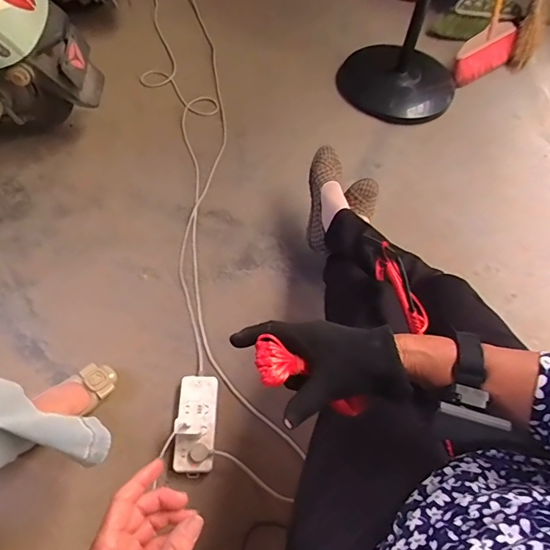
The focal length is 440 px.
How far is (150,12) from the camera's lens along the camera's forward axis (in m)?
1.590

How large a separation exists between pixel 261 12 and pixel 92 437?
1.468 meters

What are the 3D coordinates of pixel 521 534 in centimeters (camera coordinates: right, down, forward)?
(17.8, 18.8, 32.1)

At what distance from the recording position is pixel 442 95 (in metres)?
1.258

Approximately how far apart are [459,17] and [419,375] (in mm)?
1426

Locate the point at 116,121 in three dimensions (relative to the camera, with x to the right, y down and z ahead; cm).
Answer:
(-46.6, -45.1, 130.0)

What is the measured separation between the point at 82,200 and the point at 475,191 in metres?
1.013

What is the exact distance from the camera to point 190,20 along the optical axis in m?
1.509

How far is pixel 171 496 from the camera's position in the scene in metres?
0.406

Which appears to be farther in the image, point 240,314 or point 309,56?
point 309,56

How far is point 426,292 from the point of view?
0.669 m

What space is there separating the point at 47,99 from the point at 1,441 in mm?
940

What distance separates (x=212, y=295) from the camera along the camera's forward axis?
103.7 cm

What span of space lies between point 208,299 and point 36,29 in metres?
0.685

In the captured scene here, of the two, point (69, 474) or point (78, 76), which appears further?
point (78, 76)

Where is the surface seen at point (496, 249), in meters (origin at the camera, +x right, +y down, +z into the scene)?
(0.529, -0.060, 1.057)

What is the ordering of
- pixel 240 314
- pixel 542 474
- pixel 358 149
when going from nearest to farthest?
pixel 542 474 < pixel 240 314 < pixel 358 149

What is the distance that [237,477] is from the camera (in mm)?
847

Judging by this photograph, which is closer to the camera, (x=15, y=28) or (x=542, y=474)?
(x=542, y=474)

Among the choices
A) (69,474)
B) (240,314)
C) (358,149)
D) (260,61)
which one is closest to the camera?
(69,474)

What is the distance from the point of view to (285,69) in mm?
1375

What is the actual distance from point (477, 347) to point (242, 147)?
3.200 ft

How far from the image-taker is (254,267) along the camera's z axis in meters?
1.081
